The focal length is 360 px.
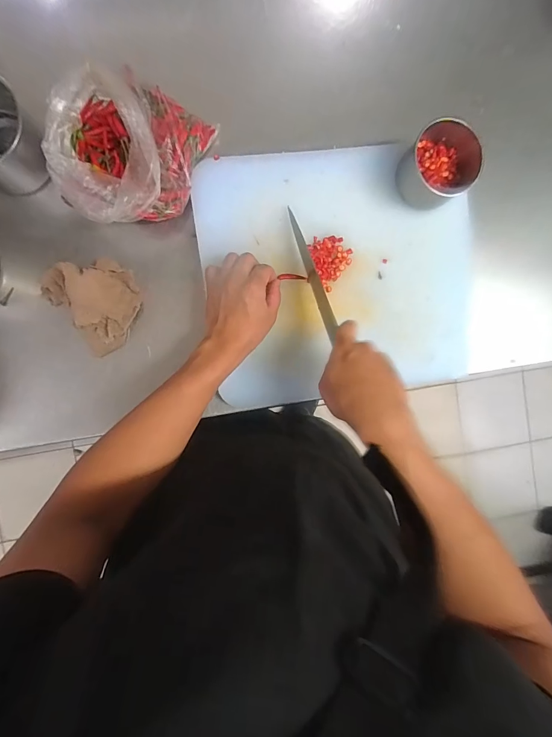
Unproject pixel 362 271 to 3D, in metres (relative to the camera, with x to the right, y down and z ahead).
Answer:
(0.125, -0.140, 0.514)

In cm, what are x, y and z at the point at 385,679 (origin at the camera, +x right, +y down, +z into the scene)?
(5.1, 14.3, 16.4)

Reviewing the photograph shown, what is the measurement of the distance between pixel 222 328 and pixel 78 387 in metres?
0.250

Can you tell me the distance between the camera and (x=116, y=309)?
1.579 feet

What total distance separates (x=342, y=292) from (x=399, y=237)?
11.3cm

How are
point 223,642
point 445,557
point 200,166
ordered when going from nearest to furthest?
point 223,642, point 445,557, point 200,166

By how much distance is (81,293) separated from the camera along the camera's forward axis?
456mm

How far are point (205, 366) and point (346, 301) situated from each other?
0.757 ft

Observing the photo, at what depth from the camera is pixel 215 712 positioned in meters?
0.142

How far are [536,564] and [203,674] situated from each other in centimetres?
196.2

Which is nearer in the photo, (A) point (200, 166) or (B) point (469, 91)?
(A) point (200, 166)

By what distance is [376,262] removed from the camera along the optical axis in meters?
0.514

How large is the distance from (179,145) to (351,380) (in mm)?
357

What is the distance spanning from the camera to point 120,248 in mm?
520

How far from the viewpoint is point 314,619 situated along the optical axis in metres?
0.185

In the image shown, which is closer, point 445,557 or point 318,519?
point 318,519

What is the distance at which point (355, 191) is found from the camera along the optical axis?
496 millimetres

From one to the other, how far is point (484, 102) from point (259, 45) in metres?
0.346

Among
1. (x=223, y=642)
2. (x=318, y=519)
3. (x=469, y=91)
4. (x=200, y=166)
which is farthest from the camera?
(x=469, y=91)

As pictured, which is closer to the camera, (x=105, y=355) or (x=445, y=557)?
(x=445, y=557)

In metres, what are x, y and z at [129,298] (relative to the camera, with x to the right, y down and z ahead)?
(-0.204, -0.097, 0.494)

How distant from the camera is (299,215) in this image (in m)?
0.496

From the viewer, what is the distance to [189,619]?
174 mm
